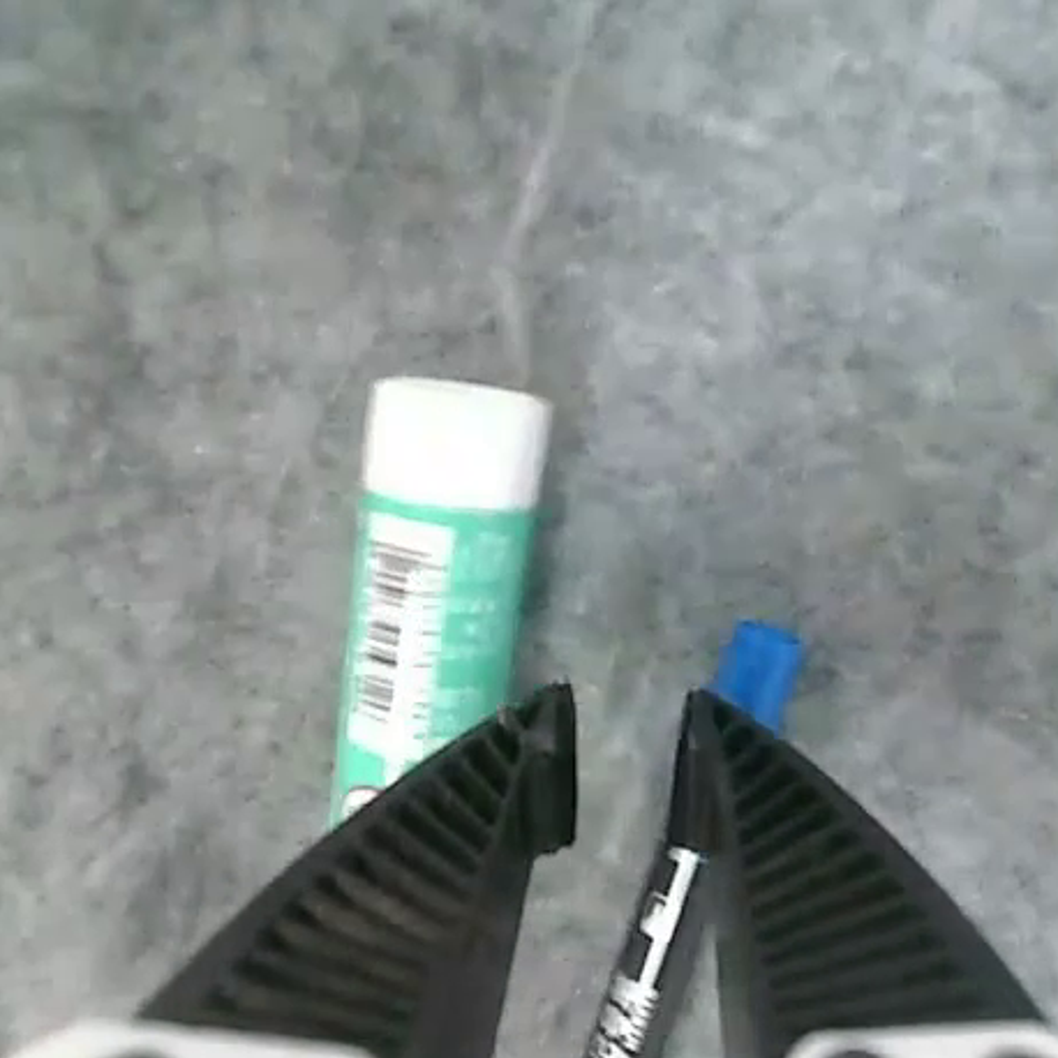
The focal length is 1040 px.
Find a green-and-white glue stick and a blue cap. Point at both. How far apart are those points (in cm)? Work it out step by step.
Green-and-white glue stick: pixel (437, 601), depth: about 12.3 cm
Blue cap: pixel (758, 668), depth: about 13.0 cm
Offset in the image plane: about 4.0 cm
Depth offset = 13.0 - 12.3 = 0.7 cm
Distance = sqrt(offset in the image plane^2 + depth offset^2) = sqrt(4.0^2 + 0.7^2) = 4.1 cm
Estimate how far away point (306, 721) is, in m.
0.144
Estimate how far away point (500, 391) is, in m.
0.122
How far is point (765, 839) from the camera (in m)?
0.102
